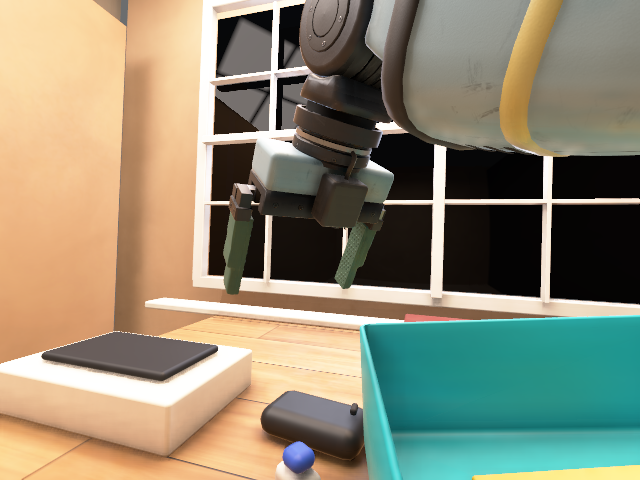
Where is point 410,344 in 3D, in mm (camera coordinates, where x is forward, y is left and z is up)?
(331, -95, -110)

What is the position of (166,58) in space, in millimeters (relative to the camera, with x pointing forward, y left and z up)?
(1630, 797, 942)

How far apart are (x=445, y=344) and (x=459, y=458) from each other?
0.342 feet

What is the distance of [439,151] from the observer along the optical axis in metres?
1.06

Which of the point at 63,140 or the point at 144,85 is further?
the point at 144,85

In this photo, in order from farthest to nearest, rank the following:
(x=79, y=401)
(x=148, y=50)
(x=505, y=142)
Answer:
1. (x=148, y=50)
2. (x=79, y=401)
3. (x=505, y=142)

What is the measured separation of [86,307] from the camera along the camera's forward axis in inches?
52.38

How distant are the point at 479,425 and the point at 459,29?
37.1 centimetres

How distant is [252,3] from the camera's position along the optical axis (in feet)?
4.33

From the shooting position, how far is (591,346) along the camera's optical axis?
1.056 ft

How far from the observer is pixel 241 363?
1.582 ft

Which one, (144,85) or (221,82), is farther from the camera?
(144,85)

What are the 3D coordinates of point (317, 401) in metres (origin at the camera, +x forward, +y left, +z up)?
(0.402, 0.003, -0.207)

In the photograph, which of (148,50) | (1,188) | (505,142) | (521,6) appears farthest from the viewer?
(148,50)

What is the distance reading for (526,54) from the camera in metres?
0.10

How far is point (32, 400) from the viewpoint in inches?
15.40

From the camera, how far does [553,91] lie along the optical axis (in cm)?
10.3

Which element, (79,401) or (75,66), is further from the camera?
(75,66)

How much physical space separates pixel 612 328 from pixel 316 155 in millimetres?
348

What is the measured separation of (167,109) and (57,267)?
908 millimetres

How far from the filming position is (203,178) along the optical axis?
133.9 cm

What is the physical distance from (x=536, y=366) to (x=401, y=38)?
34.8 cm

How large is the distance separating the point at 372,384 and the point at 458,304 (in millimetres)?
947
